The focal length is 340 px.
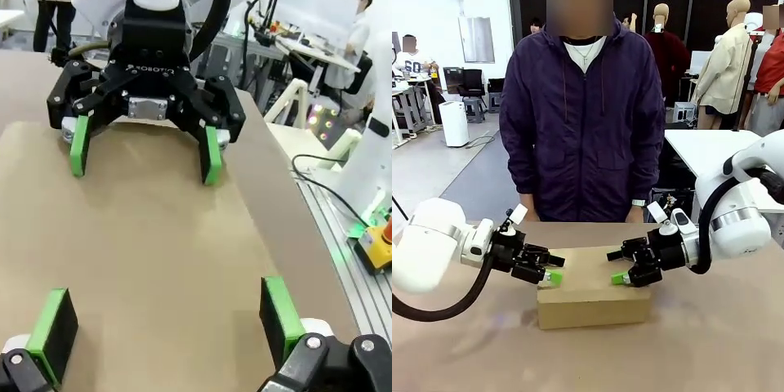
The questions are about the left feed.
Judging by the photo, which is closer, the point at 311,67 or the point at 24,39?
the point at 311,67

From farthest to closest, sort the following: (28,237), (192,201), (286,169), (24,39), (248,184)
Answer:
(24,39)
(286,169)
(248,184)
(192,201)
(28,237)

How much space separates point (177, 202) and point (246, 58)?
2.222 m

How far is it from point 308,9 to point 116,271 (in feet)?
7.912

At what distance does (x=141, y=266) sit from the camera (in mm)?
185

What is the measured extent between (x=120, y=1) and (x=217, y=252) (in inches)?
9.29

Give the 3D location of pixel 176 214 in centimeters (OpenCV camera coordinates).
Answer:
(-1.2, 1.2, 22.2)

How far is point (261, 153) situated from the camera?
521mm

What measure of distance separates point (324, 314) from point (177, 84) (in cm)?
24.8

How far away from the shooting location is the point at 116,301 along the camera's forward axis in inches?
6.49

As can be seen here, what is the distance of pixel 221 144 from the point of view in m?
0.256

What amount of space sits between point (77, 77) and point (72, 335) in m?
0.208

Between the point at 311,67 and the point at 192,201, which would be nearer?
the point at 192,201

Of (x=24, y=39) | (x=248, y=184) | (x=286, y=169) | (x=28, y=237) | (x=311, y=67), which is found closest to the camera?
(x=28, y=237)

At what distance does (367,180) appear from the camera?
2.121 ft

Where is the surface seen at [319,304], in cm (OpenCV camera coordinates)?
(12.3, 10.5, 31.4)

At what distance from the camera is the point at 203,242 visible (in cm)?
20.8

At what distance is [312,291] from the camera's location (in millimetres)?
324

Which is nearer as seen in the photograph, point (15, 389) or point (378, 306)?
point (15, 389)

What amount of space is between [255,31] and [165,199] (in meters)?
2.245

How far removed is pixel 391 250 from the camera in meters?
0.557

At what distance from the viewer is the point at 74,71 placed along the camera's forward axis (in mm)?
266

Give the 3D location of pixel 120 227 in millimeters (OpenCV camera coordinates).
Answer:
(-45, 19, 203)
